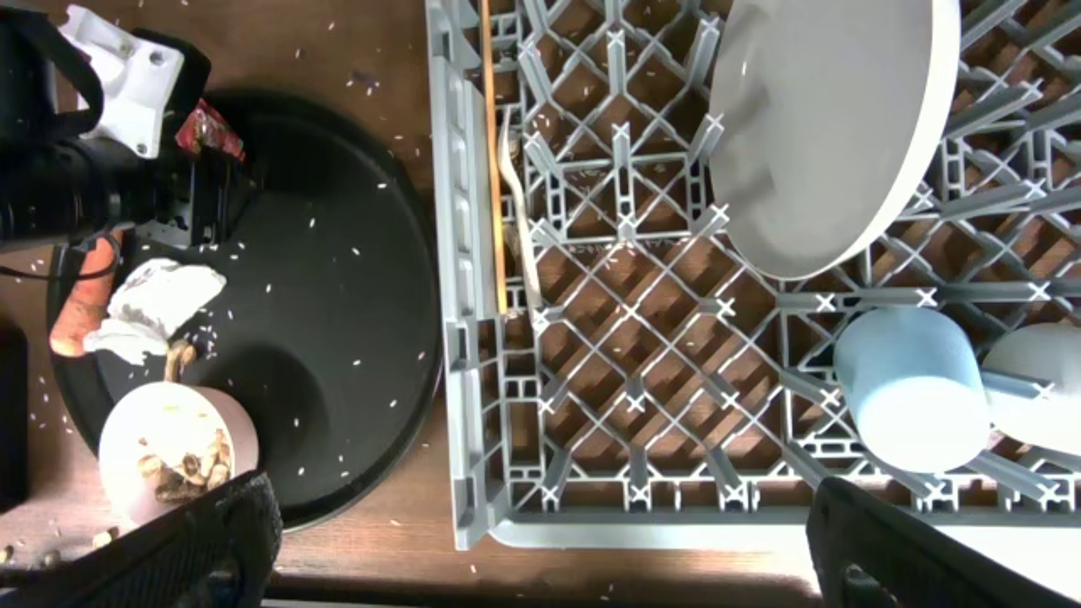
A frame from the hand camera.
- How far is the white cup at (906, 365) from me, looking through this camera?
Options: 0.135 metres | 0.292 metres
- 0.292 metres
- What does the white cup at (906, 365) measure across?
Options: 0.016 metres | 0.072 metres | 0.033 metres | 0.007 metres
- 0.072 metres
